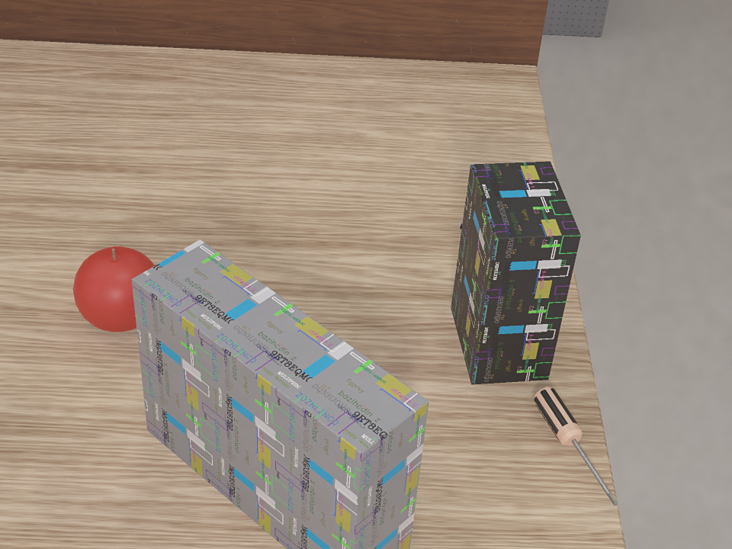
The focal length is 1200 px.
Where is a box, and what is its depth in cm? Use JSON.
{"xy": [276, 407], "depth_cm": 77.2}
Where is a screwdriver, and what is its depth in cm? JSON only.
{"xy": [564, 427], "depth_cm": 93.9}
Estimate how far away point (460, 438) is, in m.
0.95
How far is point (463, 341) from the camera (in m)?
1.01
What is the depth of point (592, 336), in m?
2.22
